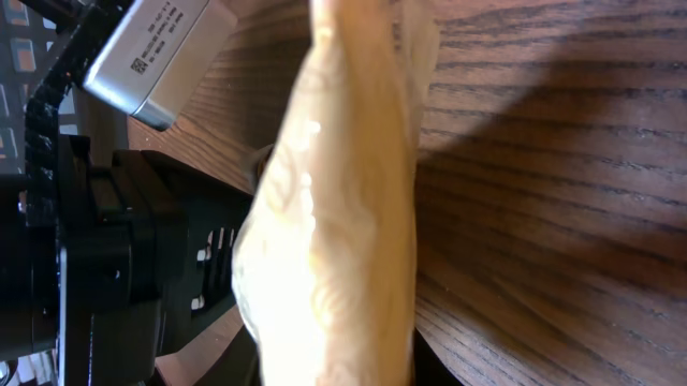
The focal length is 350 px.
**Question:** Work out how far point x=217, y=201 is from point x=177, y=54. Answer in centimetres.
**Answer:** Close to 5.4 cm.

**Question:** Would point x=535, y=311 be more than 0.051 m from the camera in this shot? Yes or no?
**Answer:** yes

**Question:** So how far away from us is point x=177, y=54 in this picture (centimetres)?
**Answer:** That's 10.4 cm.

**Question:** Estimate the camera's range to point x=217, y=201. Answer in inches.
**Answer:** I'd estimate 5.2 in.

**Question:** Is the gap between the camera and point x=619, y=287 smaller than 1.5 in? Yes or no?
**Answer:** no

